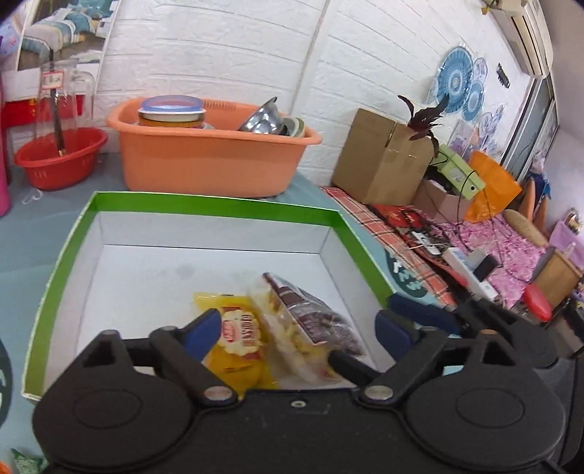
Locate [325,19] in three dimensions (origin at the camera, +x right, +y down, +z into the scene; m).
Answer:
(0.061, -0.523, 0.446)

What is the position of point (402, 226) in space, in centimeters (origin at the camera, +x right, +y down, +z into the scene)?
(27.7, -6.0, 68.4)

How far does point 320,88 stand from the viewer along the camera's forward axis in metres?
0.576

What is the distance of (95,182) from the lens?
0.329 meters

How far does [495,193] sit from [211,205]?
1.160 metres

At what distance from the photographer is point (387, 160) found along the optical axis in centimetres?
65.2

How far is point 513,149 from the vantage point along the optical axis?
1.434 metres

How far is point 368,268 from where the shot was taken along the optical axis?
0.256 m

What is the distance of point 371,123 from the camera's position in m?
0.646

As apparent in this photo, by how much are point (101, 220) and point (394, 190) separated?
72.3cm

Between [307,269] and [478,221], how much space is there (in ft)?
3.477

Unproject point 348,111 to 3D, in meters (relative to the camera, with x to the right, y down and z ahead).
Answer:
(0.134, -0.377, 0.659)

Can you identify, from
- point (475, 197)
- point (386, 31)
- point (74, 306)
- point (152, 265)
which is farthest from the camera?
point (475, 197)

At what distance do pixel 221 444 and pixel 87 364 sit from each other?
0.059m

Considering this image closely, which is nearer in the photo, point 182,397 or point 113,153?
point 182,397

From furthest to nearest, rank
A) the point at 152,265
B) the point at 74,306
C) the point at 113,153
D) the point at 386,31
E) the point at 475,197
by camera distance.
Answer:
1. the point at 475,197
2. the point at 386,31
3. the point at 113,153
4. the point at 152,265
5. the point at 74,306

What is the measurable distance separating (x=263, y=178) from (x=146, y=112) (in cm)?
20.1

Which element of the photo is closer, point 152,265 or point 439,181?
point 152,265

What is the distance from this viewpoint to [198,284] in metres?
0.248

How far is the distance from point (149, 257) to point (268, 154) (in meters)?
0.201

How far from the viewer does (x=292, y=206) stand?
28.7cm

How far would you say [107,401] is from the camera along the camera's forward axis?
47 millimetres

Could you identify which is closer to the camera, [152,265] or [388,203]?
[152,265]
